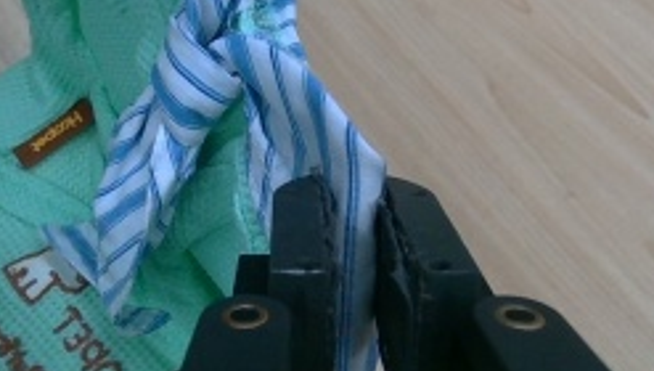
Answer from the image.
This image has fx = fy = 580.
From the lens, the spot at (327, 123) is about 0.089 meters away.
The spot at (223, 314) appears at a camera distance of 0.068 meters.
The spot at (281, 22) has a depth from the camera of 0.099 meters.
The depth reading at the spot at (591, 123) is 0.254 meters.
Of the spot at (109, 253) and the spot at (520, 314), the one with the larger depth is the spot at (109, 253).
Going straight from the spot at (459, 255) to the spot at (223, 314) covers 0.032 meters.
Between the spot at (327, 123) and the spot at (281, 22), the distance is 0.023 meters.
